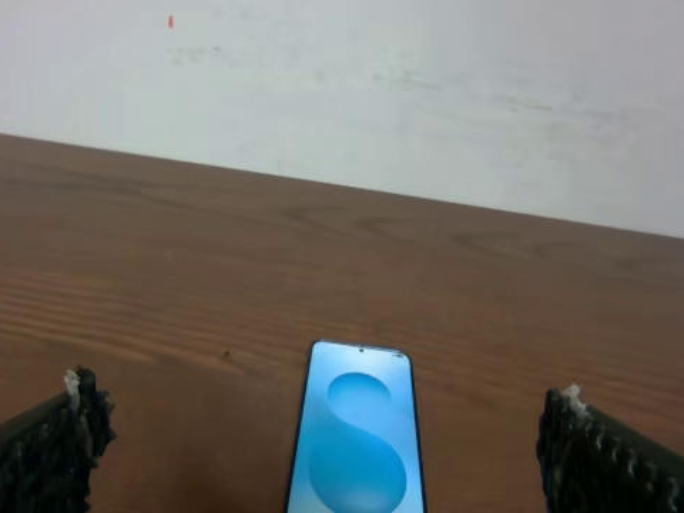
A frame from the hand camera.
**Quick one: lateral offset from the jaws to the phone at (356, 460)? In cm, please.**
Right: 1.8 cm

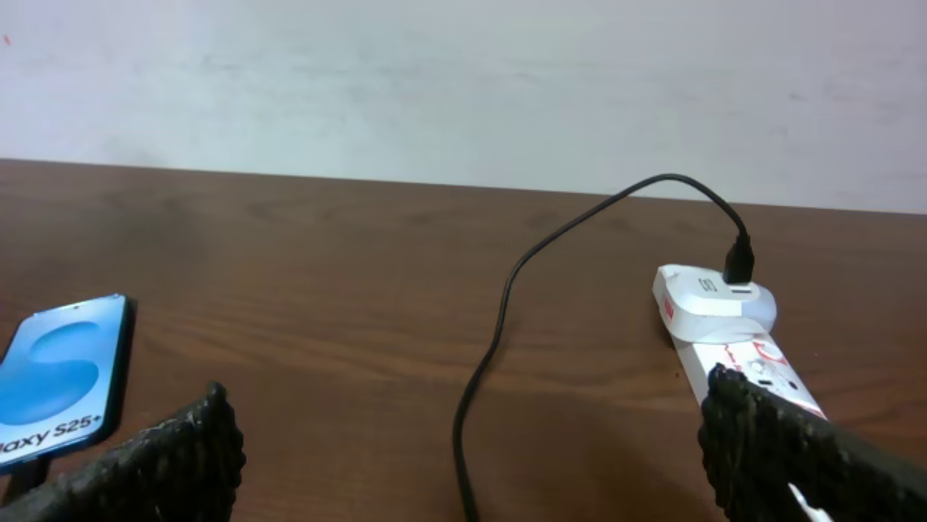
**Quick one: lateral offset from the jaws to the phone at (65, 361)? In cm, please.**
Left: 27.8 cm

